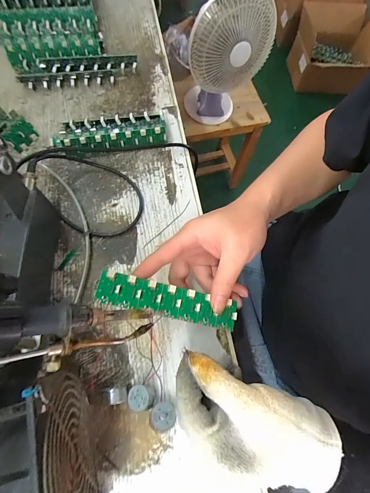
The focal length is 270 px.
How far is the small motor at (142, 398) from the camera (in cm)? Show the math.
Edges: (140, 384), (140, 411)
Real size ≈ 2.7 cm
Size in pixels = 411 − 384 = 27 px
Distance = focal length × real size ÷ size in pixels = 270 × 2.7 ÷ 27 = 27.0 cm
